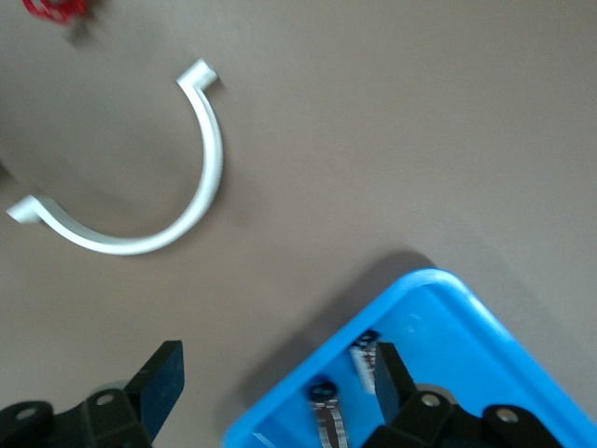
[INFO] planar fingertip move to the capacitors @ column 326, row 411: 3.3 cm to the right / 11.2 cm down
[INFO] remaining fingertip advance to the capacitors @ column 326, row 411: 14.4 cm
[INFO] TCP aim correction toward the white curved clip @ column 211, row 177: 6.0 cm to the left / 9.0 cm up
[INFO] the white curved clip @ column 211, row 177 distance from viewpoint: 27.9 cm
